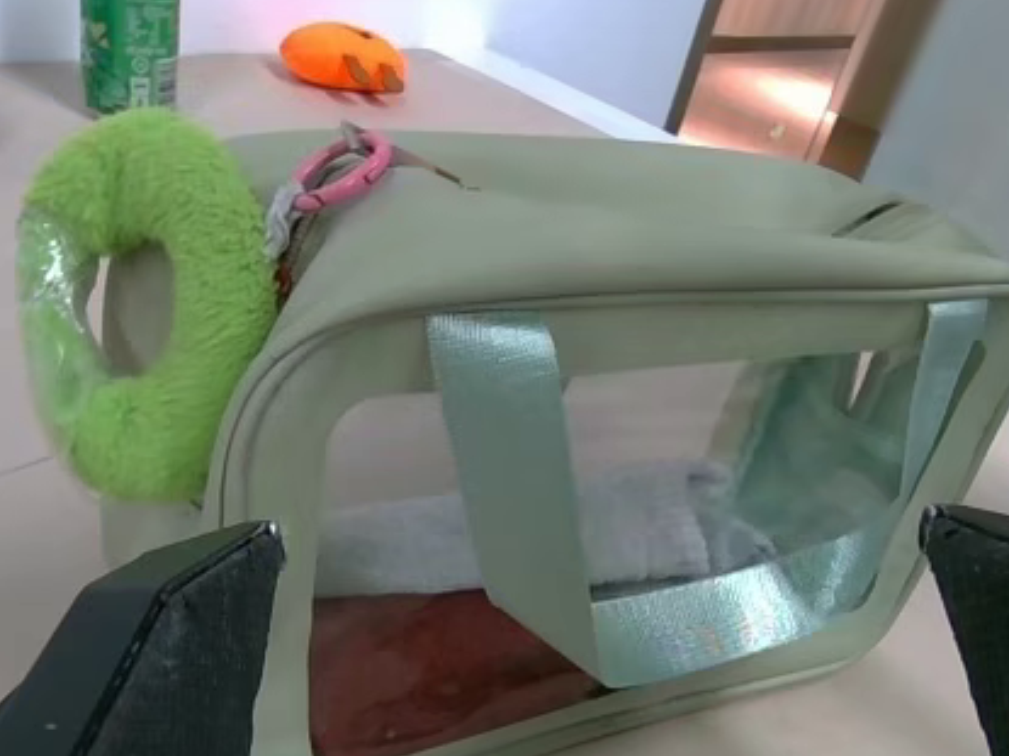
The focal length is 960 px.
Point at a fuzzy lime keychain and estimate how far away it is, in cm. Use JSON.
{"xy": [144, 178], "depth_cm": 17.1}
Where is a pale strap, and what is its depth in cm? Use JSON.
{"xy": [497, 360], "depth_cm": 17.9}
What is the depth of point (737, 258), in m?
0.202
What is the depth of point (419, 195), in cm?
19.4
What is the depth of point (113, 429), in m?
0.174
